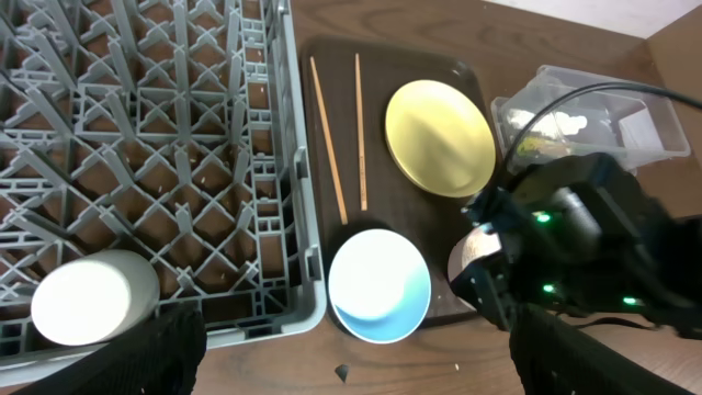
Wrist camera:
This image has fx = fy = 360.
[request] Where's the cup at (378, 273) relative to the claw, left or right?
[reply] Right
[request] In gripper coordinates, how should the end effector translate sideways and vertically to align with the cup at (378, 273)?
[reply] Right 3.0 centimeters / down 19.7 centimeters
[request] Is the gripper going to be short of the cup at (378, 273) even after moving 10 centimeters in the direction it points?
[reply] Yes
